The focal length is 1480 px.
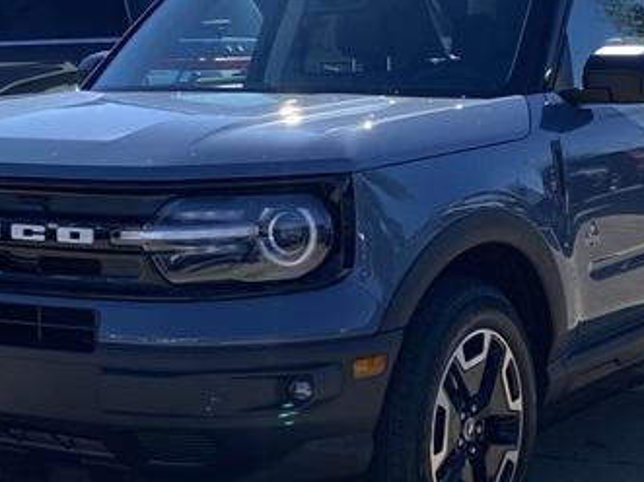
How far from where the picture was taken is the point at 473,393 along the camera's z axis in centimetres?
428

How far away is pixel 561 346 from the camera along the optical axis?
469 centimetres

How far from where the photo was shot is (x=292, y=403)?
12.0 ft

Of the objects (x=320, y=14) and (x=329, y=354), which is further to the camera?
(x=320, y=14)

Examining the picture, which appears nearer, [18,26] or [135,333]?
[135,333]

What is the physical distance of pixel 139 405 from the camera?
3.63 metres

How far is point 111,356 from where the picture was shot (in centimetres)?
363

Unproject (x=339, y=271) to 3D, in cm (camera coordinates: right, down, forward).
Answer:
(4, 8, 373)

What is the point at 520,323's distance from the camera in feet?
14.7

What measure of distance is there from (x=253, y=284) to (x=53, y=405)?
1.94 feet

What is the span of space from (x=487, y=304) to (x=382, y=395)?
0.55 metres

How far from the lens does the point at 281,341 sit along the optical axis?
11.9 ft

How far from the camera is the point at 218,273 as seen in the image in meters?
3.67

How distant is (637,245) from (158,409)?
210cm

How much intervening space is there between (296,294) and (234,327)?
0.18 m

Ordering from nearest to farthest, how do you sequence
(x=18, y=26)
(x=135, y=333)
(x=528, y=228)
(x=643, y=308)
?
(x=135, y=333)
(x=528, y=228)
(x=643, y=308)
(x=18, y=26)

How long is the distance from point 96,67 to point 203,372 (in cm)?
227

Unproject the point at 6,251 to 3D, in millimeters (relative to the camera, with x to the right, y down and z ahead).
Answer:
(-823, 28, 3860)

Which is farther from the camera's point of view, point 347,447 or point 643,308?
point 643,308

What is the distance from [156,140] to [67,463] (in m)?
0.88

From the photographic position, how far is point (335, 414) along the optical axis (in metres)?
3.71

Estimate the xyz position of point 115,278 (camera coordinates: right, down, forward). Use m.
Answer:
(-0.52, 0.10, 3.74)

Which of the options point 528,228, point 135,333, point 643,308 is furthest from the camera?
point 643,308
